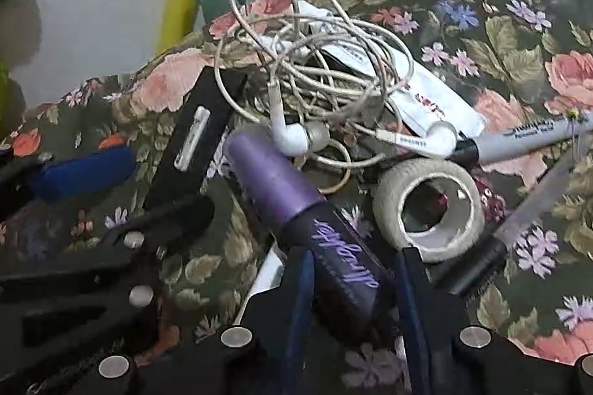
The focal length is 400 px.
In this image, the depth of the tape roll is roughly 139 millimeters.
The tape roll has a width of 38 millimeters.
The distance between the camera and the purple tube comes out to 133 millimeters.
